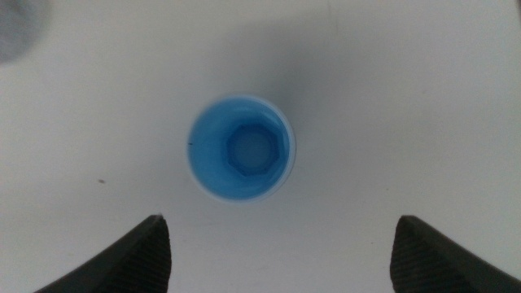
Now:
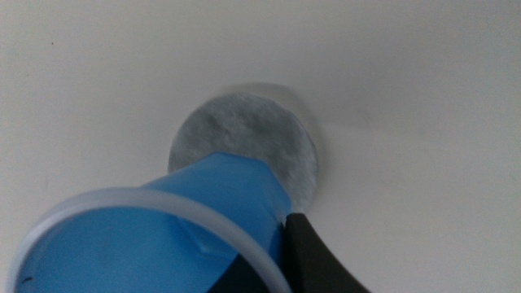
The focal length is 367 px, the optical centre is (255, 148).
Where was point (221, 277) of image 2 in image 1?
on the gripper
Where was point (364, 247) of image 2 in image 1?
[84, 37]
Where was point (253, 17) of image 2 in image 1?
out of view
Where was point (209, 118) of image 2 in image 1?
out of view
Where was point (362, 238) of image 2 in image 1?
[81, 32]
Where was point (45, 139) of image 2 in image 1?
out of view
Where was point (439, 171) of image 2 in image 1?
out of view
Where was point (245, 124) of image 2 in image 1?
out of view
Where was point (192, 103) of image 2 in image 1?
out of view
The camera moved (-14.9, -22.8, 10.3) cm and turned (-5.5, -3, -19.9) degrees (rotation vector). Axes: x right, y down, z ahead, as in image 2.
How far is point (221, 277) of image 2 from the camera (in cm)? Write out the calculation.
Same point in image 1: it moves with the camera, so can't triangulate
Estimated depth ~ 8.0 cm
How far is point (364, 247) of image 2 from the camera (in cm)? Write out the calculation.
Same point in image 1: (84, 37)
Lens distortion: small
Corrected for the turn = (84, 37) rotated by (5.5, 3, 19.9) degrees = (155, -50)
Disparity in y = -50 - 247 = -297 px
Pixels from centre = -50 - 148 = -198 px
Depth = (focal length * move down - pixels from centre * move ahead) / disparity = (367 * (-22.8) - (-198) * 10.3) / (-297) = (-8367.6 - (-2039.4)) / (-297) = -6328.2 / (-297) = 21.3 cm
